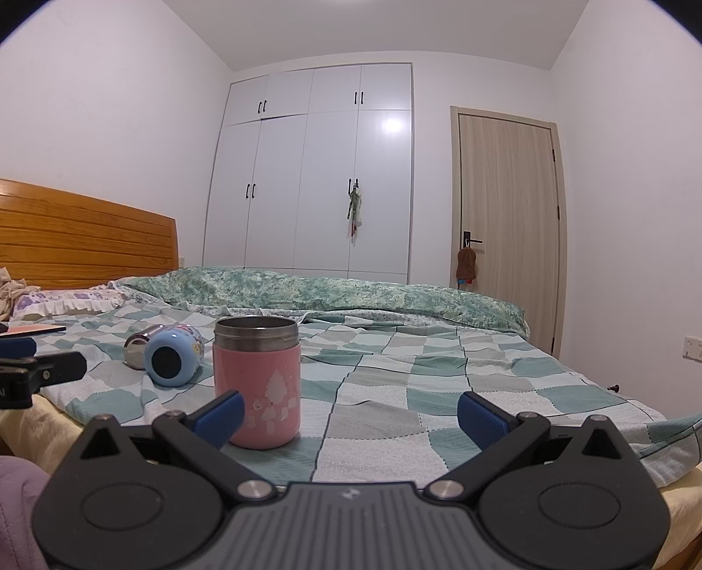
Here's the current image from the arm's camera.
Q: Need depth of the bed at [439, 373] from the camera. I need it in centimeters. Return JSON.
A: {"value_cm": 57.1}
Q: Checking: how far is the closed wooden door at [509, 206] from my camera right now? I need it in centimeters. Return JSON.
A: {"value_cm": 216.3}
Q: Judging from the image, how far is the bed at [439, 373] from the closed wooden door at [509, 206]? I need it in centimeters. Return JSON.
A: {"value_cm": 211.2}
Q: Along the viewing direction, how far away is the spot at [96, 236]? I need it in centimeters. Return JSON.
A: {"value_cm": 139.0}
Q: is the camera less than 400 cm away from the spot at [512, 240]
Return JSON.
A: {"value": true}
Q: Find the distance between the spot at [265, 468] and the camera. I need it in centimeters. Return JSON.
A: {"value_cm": 23.6}
